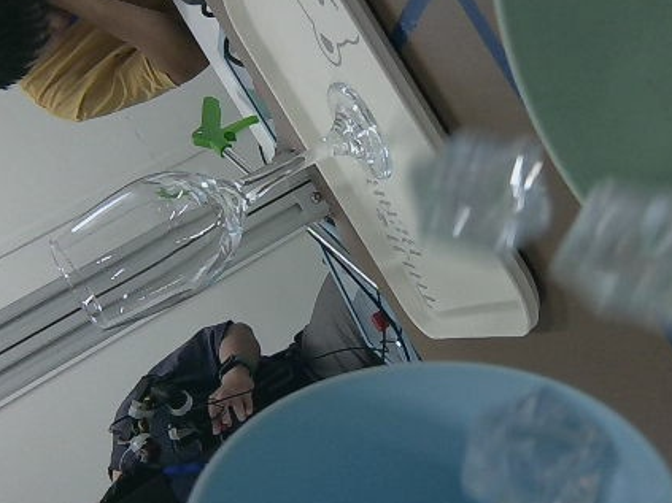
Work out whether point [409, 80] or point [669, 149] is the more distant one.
point [409, 80]
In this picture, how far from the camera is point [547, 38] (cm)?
16.3cm
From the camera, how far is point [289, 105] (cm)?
57.2cm
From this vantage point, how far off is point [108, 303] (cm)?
42.6cm
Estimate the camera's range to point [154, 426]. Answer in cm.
129.0cm
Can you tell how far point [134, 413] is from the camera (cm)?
128.3cm
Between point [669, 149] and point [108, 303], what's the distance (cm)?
33.6cm
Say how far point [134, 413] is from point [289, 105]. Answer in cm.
86.4cm
